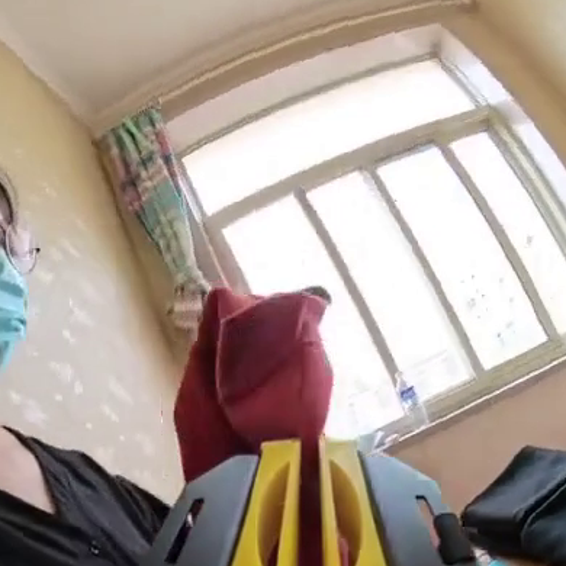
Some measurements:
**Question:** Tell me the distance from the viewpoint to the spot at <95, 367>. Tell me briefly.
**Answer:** Somewhere near 4.1 ft.

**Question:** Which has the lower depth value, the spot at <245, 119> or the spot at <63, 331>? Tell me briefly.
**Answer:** The closer one is the spot at <63, 331>.

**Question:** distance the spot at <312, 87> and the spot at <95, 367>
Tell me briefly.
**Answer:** 8.1 ft

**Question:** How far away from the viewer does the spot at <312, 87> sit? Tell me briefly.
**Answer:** It's about 9.5 ft away.

